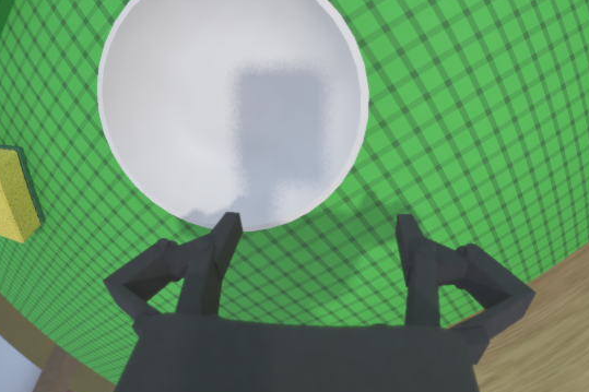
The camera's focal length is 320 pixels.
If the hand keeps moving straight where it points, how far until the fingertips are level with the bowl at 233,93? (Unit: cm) 4.8 cm
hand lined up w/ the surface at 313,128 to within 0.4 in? no
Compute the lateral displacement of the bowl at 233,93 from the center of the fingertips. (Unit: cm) 4.3 cm left
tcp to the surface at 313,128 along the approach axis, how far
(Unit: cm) 4.5 cm
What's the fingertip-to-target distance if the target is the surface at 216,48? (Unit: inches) 3.6 in
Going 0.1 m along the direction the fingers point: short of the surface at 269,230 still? no
